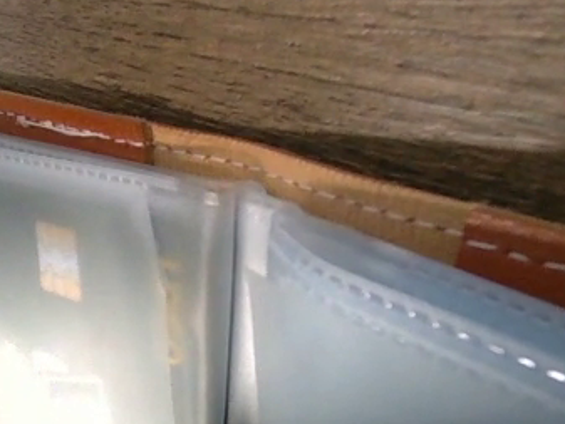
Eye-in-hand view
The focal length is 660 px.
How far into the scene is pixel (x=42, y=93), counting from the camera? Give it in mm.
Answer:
100 millimeters
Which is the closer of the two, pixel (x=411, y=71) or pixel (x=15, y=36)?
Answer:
Pixel (x=411, y=71)
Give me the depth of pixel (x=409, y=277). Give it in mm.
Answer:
66 millimeters
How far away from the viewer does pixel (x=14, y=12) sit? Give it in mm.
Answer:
100 millimeters
